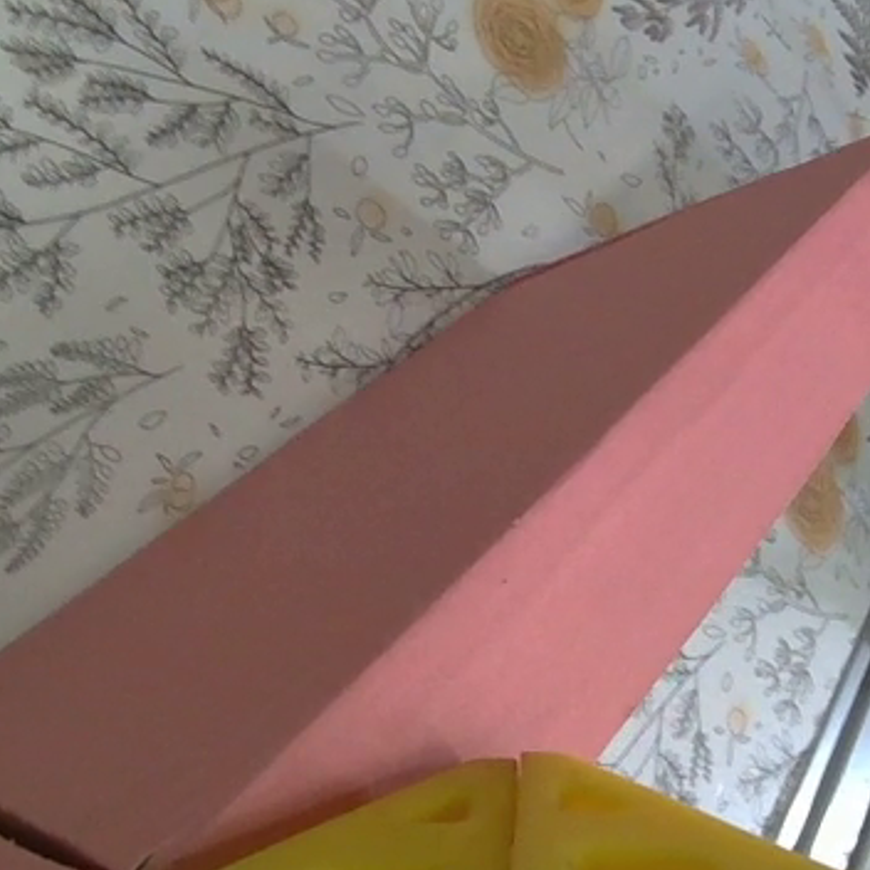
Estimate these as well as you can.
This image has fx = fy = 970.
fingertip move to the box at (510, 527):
0 mm left, 21 mm up, 18 mm forward
